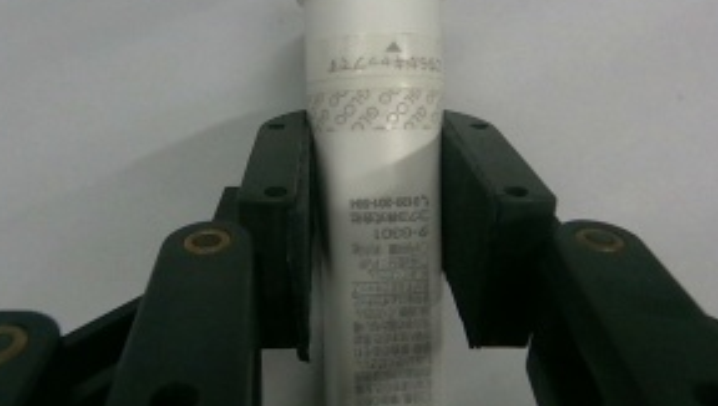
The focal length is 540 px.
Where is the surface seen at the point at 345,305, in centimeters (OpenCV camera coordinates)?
(-0.2, 1.7, 9.1)

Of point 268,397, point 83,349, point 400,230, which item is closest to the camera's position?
point 83,349

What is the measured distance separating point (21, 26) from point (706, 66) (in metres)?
0.15

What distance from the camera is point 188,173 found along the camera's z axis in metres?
0.11

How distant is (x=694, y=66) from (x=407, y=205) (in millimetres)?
82

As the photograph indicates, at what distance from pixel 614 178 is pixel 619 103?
0.02 meters

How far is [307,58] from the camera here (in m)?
0.09

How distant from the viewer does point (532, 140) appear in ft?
0.39

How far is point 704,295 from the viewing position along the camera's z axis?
0.12 meters

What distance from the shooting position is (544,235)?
0.07 m

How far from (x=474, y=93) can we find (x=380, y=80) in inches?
1.46

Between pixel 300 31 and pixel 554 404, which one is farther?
pixel 300 31

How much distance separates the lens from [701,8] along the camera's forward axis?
123 millimetres

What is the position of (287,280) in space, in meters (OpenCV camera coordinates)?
(-0.010, 0.011, 0.077)

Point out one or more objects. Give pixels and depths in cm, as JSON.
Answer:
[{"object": "white tube", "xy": [375, 133], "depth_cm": 8.6}]

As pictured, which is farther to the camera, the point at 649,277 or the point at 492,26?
the point at 492,26

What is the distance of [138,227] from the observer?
10.5 centimetres

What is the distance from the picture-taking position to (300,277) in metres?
0.08
